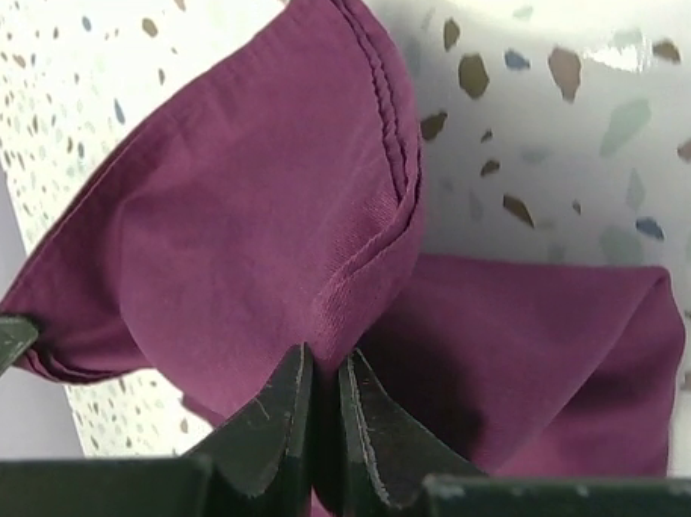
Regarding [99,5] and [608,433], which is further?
[99,5]

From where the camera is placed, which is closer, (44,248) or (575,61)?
(575,61)

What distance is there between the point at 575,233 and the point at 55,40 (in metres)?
0.473

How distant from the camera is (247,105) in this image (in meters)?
0.266

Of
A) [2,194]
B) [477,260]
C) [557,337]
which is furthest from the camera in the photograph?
[2,194]

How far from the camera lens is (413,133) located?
169 mm

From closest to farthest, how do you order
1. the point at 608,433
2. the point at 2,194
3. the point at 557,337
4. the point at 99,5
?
the point at 557,337, the point at 608,433, the point at 99,5, the point at 2,194

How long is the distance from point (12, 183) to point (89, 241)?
0.475 m

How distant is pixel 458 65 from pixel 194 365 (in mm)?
169

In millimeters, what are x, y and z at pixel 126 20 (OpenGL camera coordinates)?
(-159, 172, -432)

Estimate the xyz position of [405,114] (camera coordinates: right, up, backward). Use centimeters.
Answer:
(1.8, 4.4, -18.3)

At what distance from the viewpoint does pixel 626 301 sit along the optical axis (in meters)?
0.209

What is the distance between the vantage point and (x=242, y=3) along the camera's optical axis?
13.59 inches

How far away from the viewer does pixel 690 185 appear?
0.215 metres

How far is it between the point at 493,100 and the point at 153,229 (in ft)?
0.523

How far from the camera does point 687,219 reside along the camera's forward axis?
0.218 m

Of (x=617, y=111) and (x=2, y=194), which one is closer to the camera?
(x=617, y=111)

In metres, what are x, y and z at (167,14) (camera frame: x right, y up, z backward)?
(-0.118, 0.162, -0.397)

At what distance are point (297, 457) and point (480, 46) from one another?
22.0 cm

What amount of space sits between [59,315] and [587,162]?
257 mm

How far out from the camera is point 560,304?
216 millimetres

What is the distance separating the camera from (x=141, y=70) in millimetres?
434

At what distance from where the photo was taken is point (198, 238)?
24.7cm
